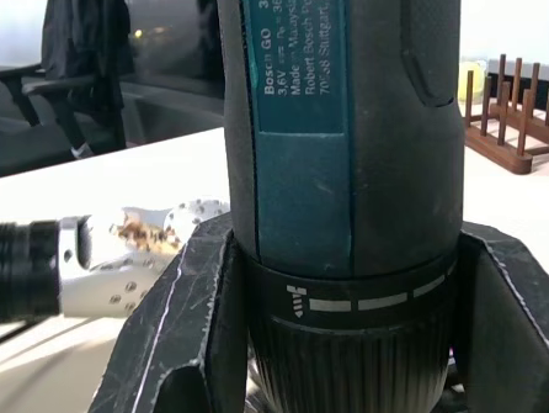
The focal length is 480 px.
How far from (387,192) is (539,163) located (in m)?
0.596

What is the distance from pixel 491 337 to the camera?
6.9 cm

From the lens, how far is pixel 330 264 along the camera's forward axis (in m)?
0.069

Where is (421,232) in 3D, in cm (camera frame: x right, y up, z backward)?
(2.1, -0.4, -6.8)

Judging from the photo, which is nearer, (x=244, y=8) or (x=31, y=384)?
(x=244, y=8)

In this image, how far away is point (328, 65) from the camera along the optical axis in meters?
0.061

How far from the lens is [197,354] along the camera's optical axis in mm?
60

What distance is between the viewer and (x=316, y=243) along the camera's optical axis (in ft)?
0.224

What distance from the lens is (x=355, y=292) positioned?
0.228 ft

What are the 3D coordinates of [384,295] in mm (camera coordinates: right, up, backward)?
(16, -13, -70)

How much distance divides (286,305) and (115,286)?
0.235m

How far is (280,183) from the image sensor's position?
0.223ft

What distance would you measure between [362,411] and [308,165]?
0.140ft

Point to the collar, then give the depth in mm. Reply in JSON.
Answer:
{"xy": [347, 311], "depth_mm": 71}

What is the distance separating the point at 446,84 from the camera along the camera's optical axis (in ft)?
0.212

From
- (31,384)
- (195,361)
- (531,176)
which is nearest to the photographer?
(195,361)

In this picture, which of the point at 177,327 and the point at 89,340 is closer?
the point at 177,327
